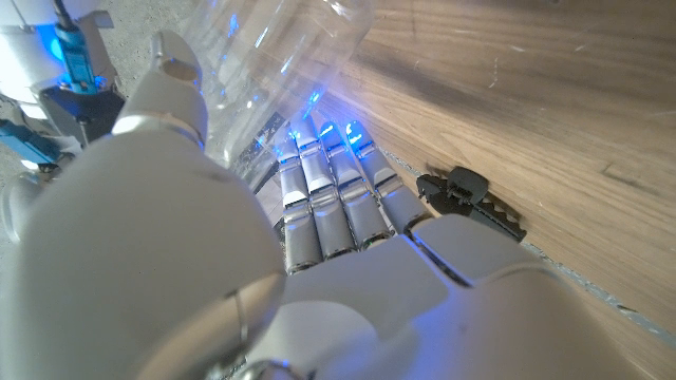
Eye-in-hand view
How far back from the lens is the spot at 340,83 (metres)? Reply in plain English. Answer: 0.301 m.
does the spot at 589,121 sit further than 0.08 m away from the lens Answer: yes
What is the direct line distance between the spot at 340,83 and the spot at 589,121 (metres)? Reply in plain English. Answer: Close to 0.239 m.
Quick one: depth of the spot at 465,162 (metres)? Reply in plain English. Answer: It's about 0.214 m away.
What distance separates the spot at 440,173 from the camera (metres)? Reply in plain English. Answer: 0.263 m.
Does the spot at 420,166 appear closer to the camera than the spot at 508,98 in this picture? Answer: no
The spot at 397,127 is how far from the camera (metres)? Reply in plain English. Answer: I'd say 0.265 m.
